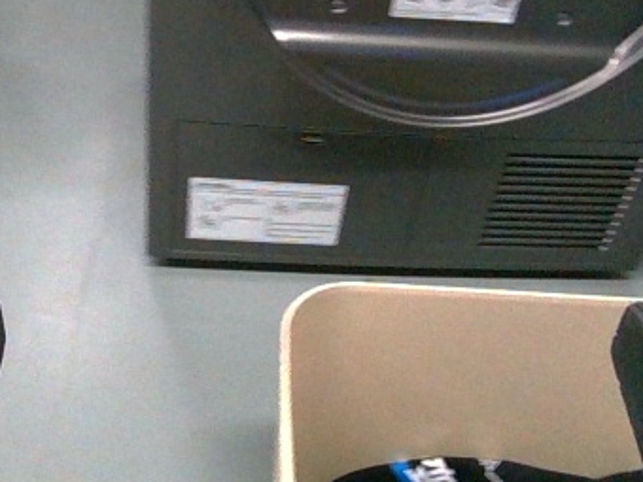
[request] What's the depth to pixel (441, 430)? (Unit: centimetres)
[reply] 65.0 centimeters
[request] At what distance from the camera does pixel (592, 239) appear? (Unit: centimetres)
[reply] 99.4 centimeters
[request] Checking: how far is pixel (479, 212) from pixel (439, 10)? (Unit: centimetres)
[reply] 28.0 centimeters
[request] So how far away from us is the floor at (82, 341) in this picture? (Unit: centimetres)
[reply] 79.9 centimeters
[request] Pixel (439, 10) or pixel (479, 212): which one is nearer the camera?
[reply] pixel (439, 10)
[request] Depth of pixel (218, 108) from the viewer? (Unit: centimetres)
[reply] 80.7 centimeters
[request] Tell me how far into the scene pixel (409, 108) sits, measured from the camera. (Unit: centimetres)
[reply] 83.7 centimeters
